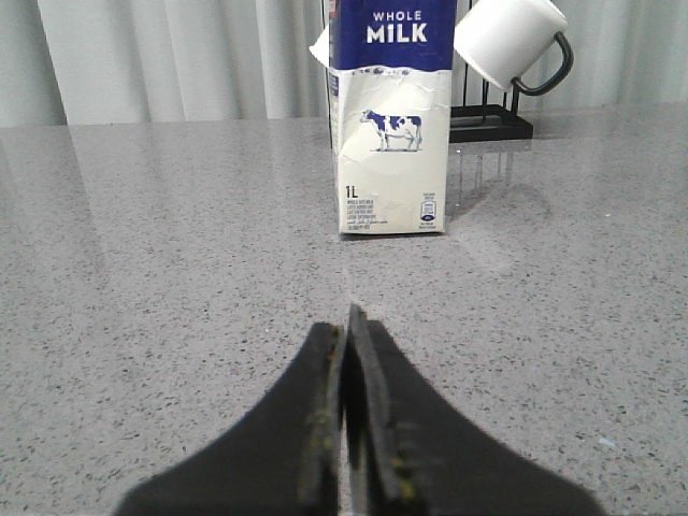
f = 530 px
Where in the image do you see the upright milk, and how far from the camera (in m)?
<388, 118>, 0.33 m

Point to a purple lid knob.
Can't see any purple lid knob

